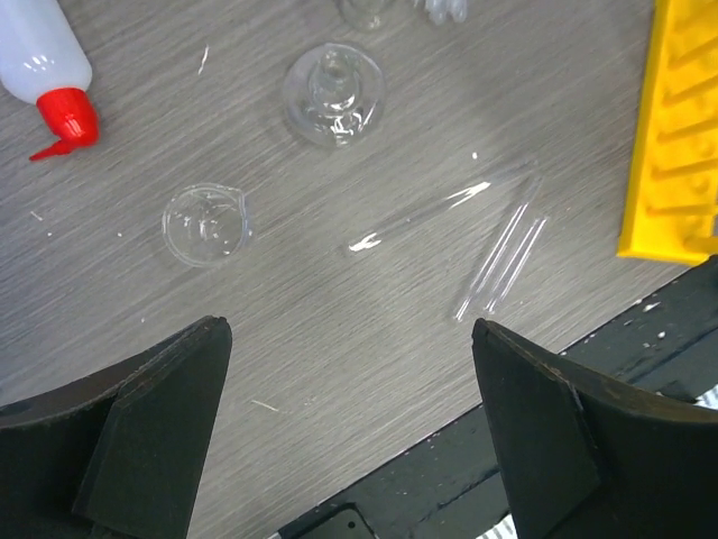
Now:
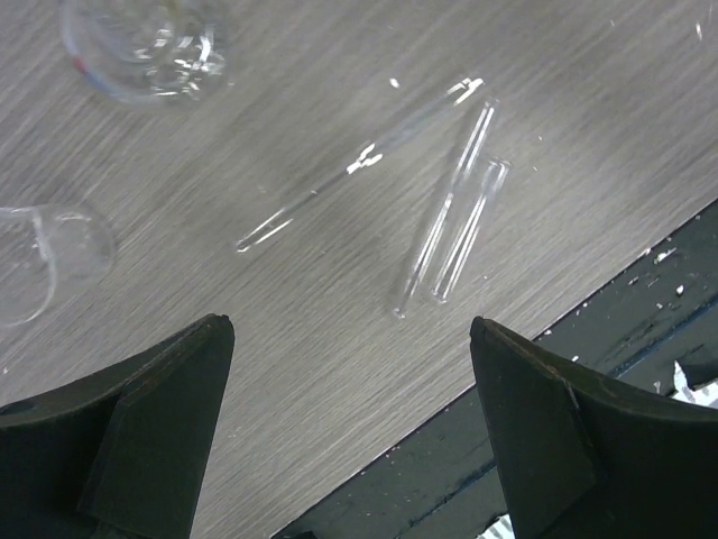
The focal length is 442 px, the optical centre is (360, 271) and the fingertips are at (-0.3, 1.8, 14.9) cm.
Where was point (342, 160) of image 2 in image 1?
[431, 201]
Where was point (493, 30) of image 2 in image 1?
[544, 133]
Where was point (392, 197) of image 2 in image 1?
[462, 232]
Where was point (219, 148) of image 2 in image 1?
[347, 179]
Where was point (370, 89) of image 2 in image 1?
[458, 156]
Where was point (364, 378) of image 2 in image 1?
[421, 369]
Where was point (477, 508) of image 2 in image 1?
[495, 499]
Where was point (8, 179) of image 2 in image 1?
[192, 175]
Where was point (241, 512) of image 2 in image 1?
[300, 476]
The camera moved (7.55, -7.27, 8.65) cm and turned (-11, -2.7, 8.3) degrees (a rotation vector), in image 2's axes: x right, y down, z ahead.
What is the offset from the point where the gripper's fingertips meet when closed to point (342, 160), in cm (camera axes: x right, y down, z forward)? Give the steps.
Match in image 1: (431, 201)
Lens distortion: small
With the camera's turn undone = (431, 201) rotated by (11, 2.7, -8.3) degrees = (439, 97)
Shift in x = 439 − 342 = 97 px
Pixels from centre = 439 − 360 = 79 px
Depth = (focal length × move right − pixels from centre × move ahead) ÷ shift = (442 × 7.55 − 79 × 8.65) ÷ 97 = (3337.1 − 683.35) ÷ 97 = 2653.75 ÷ 97 = 27.4 cm
Right of the camera = (x − centre x) × depth ÷ focal length = (342 − 360) × 27.4 ÷ 442 = -1.1 cm
Down from the camera = (y − centre y) × depth ÷ focal length = (160 − 271) × 27.4 ÷ 442 = -6.9 cm
From the fingertips = (right, down, depth) − fingertips = (-1.1, -6.9, 27.4) − (-0.3, 1.8, 14.9) = (-0.8, -8.7, 12.5) cm
Is that point where the fingertips would close? no
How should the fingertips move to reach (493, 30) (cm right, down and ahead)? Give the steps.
Match in image 1: (544, 133)
Lens distortion: small
With the camera's turn undone = (544, 133) rotated by (11, 2.7, -8.3) degrees = (556, -2)
Shift in x = 556 − 493 = 63 px
Pixels from centre = 556 − 360 = 196 px
Depth = (focal length × move right − pixels from centre × move ahead) ÷ shift = (442 × 7.55 − 196 × 8.65) ÷ 63 = (3337.1 − 1695.4) ÷ 63 = 1641.7 ÷ 63 = 26.1 cm
Right of the camera = (x − centre x) × depth ÷ focal length = (493 − 360) × 26.1 ÷ 442 = 7.9 cm
Down from the camera = (y − centre y) × depth ÷ focal length = (30 − 271) × 26.1 ÷ 442 = -14.2 cm
From the fingertips = (right, down, depth) − fingertips = (7.9, -14.2, 26.1) − (-0.3, 1.8, 14.9) = (8.2, -16.0, 11.2) cm
Is that point where the fingertips would close? no
